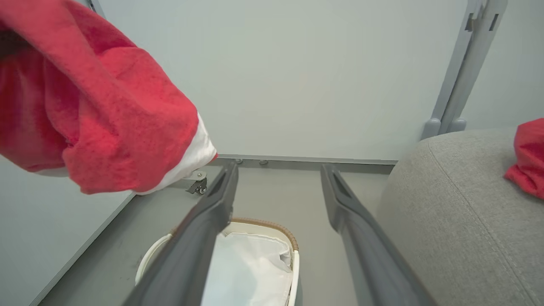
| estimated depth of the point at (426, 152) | 34.8 centimeters. |
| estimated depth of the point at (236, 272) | 47.1 centimeters. |
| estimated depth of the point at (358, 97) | 59.3 centimeters. |
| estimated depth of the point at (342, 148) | 69.9 centimeters. |
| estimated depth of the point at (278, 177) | 79.3 centimeters. |
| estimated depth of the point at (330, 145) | 70.4 centimeters. |
